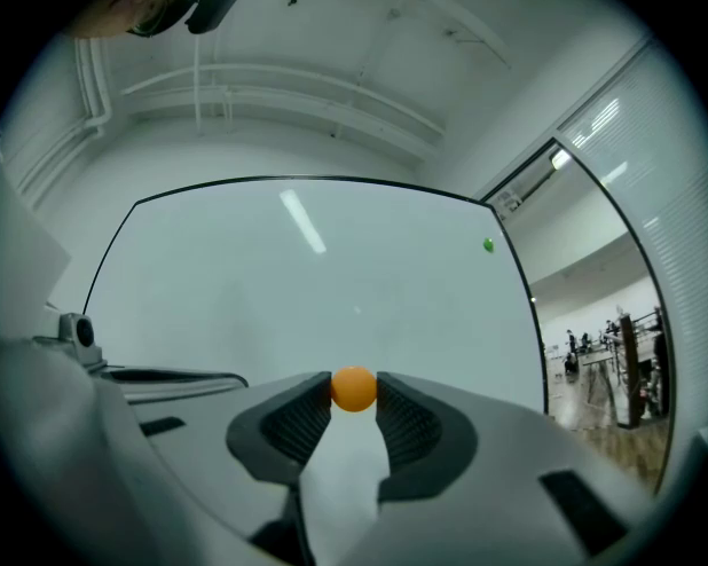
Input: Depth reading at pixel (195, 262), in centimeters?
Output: 25.3
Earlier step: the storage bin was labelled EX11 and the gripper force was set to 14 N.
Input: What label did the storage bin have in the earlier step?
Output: EX11
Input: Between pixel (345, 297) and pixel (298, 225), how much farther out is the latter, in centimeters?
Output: 4.9
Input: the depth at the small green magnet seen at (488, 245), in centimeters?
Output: 33.8
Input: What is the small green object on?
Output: It is on the whiteboard, near its upper right corner.
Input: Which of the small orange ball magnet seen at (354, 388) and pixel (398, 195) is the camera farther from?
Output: pixel (398, 195)
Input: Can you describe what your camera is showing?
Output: My gripper is holding a small orange ball in front of a large whiteboard with a green magnet on it, and an opening on the right looks out into a larger room.
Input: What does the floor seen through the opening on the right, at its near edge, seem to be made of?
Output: Wood or wood-look planks
